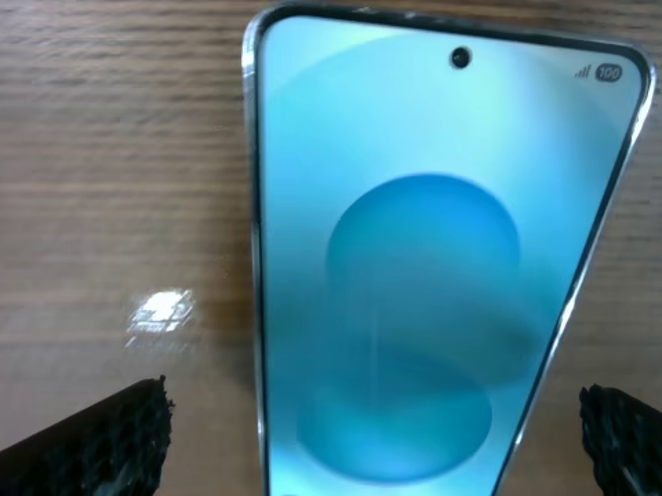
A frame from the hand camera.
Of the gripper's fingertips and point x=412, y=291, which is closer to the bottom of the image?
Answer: The gripper's fingertips.
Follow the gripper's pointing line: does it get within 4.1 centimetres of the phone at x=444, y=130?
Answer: No.
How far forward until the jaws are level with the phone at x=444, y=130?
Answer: Approx. 1.4 centimetres.
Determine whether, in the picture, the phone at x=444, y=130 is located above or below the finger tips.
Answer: Above.
